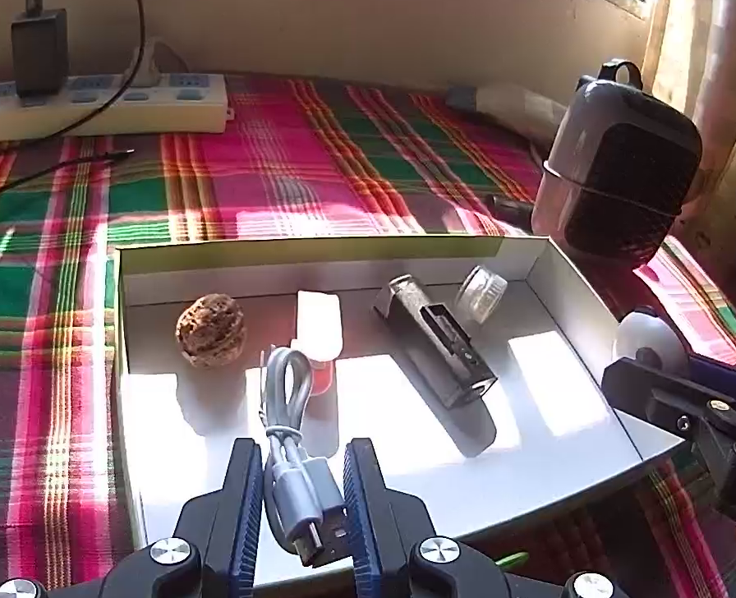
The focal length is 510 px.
Looking at the spot at pixel (299,202) and the spot at pixel (39,478), the one further back is the spot at pixel (299,202).
The front-to-back separation from the spot at pixel (200,526) back to the spot at pixel (311,400) is 13 centimetres.
From the spot at pixel (299,202) to the spot at pixel (719,367) it is 25 centimetres.
The distance between the lens and the spot at pixel (544,454) is 22 centimetres.
